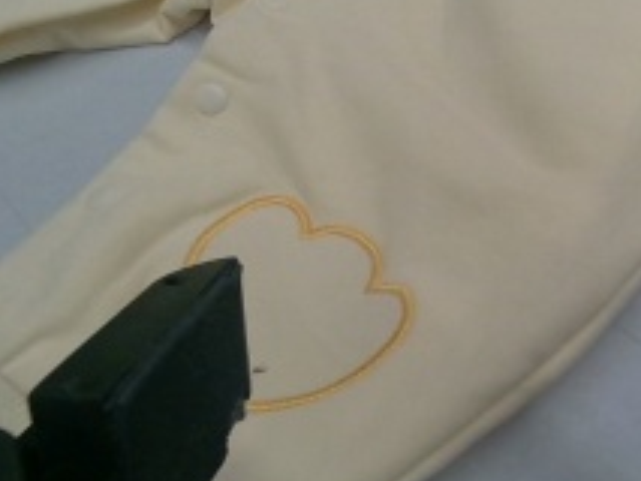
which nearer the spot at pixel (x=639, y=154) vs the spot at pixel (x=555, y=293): the spot at pixel (x=555, y=293)
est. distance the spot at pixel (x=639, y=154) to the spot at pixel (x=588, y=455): 83 mm
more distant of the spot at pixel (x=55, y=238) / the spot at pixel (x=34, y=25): the spot at pixel (x=34, y=25)
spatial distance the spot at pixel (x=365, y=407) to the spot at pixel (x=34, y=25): 176 mm
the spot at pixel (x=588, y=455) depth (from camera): 141 mm
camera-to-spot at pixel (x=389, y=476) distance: 132 mm
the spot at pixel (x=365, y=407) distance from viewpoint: 142 mm
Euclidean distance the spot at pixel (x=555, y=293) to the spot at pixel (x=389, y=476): 55 mm
